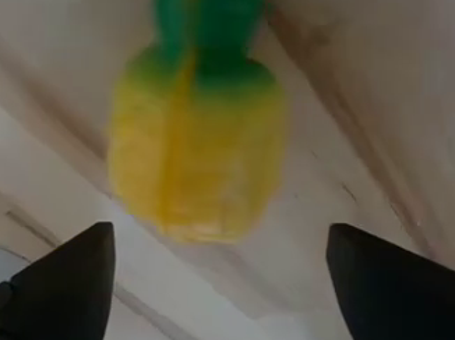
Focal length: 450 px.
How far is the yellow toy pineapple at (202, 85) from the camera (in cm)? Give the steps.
True size ≈ 4.2 cm
Endpoints: (122, 74), (282, 96)
Size in the image = √((282 - 122)² + (96 - 74)²) = 162 px
Depth = focal length × true size / size in the image = 450 × 4.2 / 162 = 11.7 cm
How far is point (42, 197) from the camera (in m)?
0.20
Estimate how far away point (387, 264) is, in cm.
8.2
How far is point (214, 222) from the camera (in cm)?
12.0
